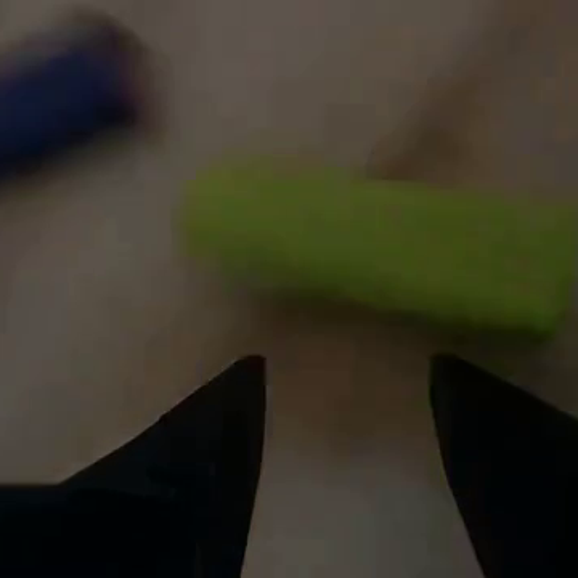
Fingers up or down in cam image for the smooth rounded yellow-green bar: up
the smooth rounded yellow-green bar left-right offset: right 0.6 centimeters
